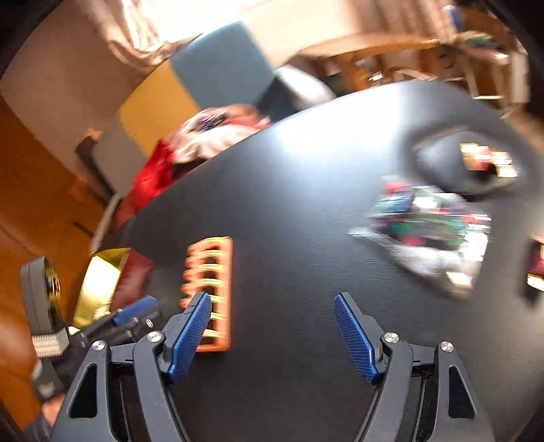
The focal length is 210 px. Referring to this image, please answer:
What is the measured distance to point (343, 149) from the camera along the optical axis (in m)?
0.246

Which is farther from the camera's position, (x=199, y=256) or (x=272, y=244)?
(x=199, y=256)

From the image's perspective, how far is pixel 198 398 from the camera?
0.519ft

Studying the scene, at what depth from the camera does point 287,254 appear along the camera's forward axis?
20.5cm

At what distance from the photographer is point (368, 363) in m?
0.063

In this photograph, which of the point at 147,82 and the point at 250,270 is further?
the point at 147,82

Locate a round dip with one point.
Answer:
(469, 163)

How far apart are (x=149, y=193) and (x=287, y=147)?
0.572 meters

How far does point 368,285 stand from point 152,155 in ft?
3.204

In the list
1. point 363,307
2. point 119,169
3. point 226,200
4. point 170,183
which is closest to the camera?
point 363,307

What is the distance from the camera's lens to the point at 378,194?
18.9 centimetres

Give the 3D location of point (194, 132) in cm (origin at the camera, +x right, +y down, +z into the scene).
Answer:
(-25.2, -35.0, 59.7)

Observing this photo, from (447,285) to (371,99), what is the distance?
13.19 inches

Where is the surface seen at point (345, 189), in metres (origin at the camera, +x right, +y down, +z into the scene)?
(0.080, -0.053, 0.213)

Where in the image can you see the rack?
[211,289]

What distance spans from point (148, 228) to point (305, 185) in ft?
1.156

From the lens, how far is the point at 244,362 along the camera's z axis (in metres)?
0.164

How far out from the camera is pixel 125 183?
981 millimetres

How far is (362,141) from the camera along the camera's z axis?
0.239m
